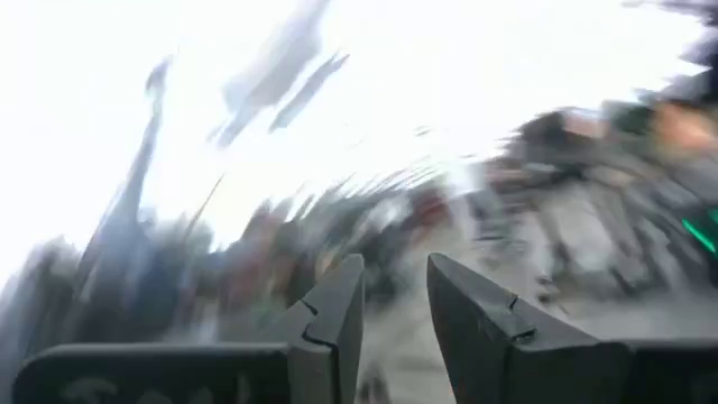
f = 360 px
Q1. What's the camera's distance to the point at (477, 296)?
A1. about 7.5 cm

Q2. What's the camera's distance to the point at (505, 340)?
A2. about 6.0 cm

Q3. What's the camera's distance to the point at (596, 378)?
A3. about 4.0 cm

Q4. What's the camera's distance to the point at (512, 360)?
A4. about 5.8 cm

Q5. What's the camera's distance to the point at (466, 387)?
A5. about 7.8 cm

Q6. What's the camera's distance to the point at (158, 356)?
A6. about 3.5 cm

